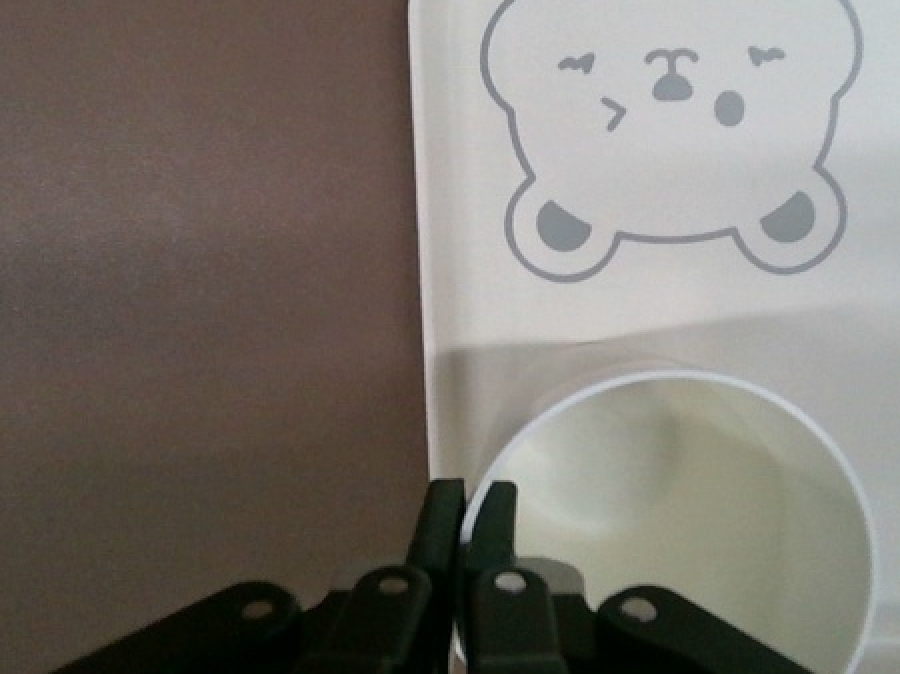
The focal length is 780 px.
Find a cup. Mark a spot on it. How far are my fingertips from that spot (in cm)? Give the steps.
Where the fingertips would meet: at (469, 553), depth ≈ 16.4 cm
Cup: at (665, 473), depth ≈ 21.7 cm
Forward = object depth − fingertip depth = 21.7 − 16.4 = 5.3 cm
Right of the fingertips ≈ 5.1 cm
Down from the fingertips ≈ -0.3 cm
Total distance = √(forward² + right² + down²) = √(5.3² + 5.1² + (-0.3)²) = 7.4 cm
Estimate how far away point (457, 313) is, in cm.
21.8
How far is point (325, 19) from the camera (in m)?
0.217
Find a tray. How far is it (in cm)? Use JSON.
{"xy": [803, 137], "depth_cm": 21.3}
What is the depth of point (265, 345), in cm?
22.4
